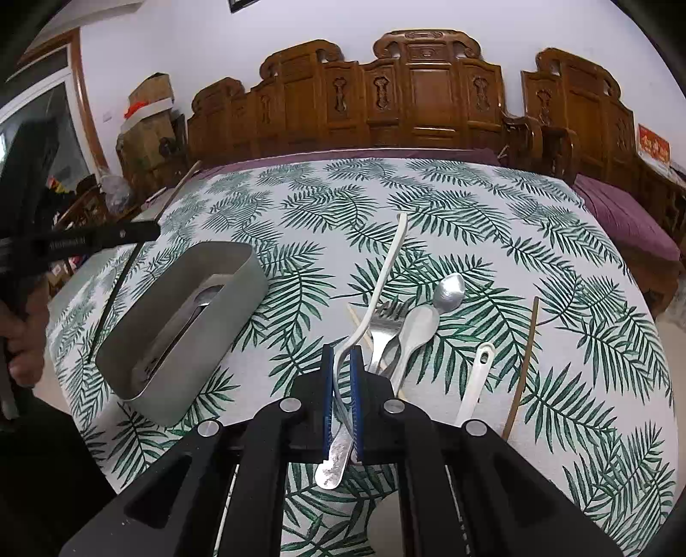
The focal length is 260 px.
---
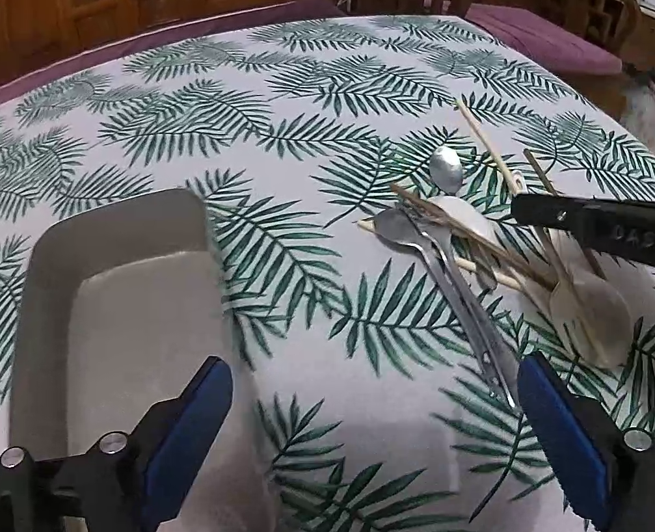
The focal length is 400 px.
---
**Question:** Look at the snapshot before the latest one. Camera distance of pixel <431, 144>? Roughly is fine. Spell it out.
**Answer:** one hundred five centimetres

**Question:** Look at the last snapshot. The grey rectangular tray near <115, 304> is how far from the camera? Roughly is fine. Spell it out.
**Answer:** twenty-four centimetres

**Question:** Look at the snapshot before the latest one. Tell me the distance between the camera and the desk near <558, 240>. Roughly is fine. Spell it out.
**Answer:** twenty-eight centimetres

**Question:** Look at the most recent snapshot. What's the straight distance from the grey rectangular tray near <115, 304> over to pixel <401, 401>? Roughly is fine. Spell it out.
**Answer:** nineteen centimetres

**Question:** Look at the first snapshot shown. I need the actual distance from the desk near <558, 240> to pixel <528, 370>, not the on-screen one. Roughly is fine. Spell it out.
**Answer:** twenty-four centimetres

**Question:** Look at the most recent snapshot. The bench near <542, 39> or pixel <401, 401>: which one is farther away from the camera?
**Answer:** the bench near <542, 39>

